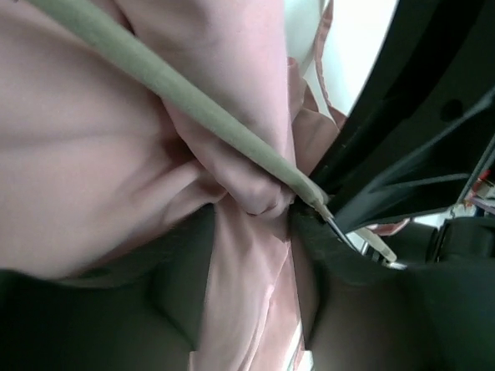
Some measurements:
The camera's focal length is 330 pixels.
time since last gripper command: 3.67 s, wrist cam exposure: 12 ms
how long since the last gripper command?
3.67 s
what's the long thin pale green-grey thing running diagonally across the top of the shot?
It looks like a thin cord or strap.
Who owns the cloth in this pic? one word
Unknown
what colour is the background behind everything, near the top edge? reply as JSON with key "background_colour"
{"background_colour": "white"}
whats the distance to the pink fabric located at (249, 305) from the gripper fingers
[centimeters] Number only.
4.2
